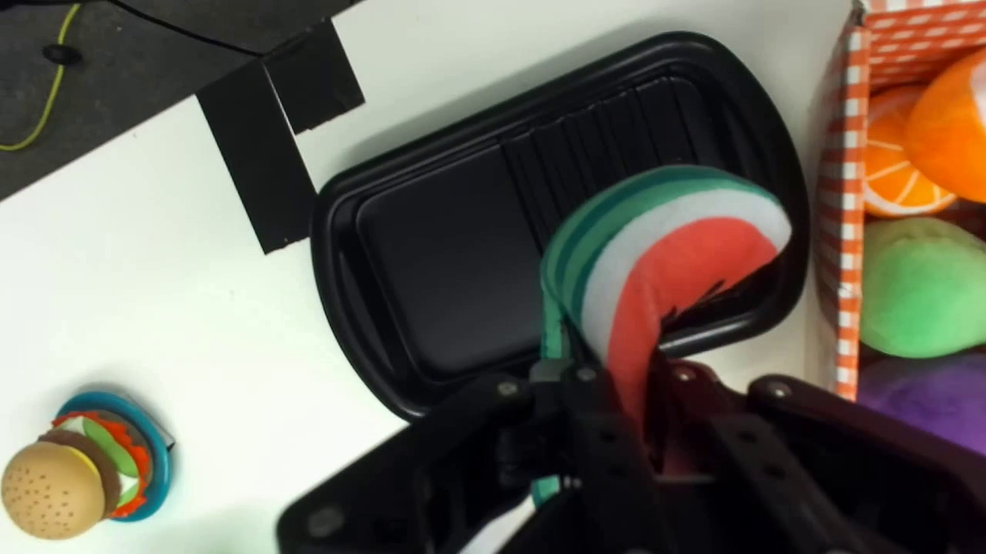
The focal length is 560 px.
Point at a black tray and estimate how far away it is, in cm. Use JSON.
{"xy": [436, 220], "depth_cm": 33.4}
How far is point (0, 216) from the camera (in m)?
0.398
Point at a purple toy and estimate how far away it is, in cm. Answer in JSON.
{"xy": [926, 391], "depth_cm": 24.2}
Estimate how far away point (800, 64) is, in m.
0.281
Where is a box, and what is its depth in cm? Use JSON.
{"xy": [905, 35], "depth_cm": 20.2}
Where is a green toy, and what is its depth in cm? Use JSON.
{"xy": [922, 318], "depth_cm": 22.9}
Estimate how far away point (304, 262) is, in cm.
35.8
